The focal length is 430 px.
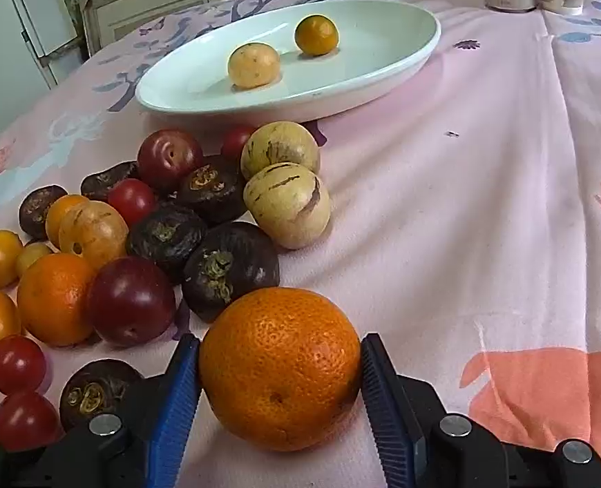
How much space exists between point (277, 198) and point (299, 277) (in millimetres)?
36

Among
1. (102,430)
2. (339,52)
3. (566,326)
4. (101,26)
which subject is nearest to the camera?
(102,430)

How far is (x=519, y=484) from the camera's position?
0.065 metres

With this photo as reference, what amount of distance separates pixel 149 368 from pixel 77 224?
0.085 metres

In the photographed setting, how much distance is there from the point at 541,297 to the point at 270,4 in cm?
58.5

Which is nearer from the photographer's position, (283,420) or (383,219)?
(283,420)

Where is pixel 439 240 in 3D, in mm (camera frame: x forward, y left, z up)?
(181, -61, 1)

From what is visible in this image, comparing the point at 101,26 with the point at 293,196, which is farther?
the point at 101,26

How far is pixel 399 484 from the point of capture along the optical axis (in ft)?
0.244

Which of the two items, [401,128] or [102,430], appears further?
[401,128]

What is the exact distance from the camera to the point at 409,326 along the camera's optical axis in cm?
15.1

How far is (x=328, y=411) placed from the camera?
0.343ft

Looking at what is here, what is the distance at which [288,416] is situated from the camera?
0.334ft

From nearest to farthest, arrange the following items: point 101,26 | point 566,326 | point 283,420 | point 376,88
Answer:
1. point 283,420
2. point 566,326
3. point 376,88
4. point 101,26

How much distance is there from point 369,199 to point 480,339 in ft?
0.320

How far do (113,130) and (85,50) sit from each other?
1.434 meters

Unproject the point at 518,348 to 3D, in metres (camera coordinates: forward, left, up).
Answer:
(0.132, -0.076, -0.037)

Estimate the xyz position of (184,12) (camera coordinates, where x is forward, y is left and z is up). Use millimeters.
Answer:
(663, 206, 416)

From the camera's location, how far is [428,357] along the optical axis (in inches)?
5.41

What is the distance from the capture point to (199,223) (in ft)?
0.665

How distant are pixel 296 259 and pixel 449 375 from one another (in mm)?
90

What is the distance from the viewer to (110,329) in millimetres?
162

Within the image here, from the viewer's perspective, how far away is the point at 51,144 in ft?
1.214
